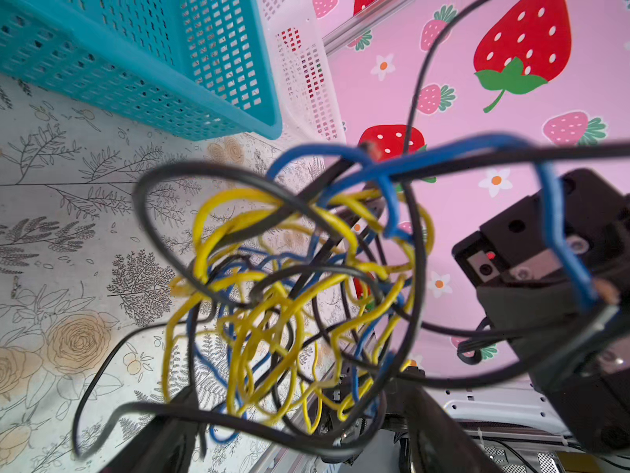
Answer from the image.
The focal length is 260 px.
**Can you tell how far the point at (411, 446) is from the camera?**
About 8.7cm.

**Work out how far the point at (39, 399) is from the camera's viewpoint.**
About 15.3cm.

**depth from camera for the point at (527, 244)**
About 14.0cm.

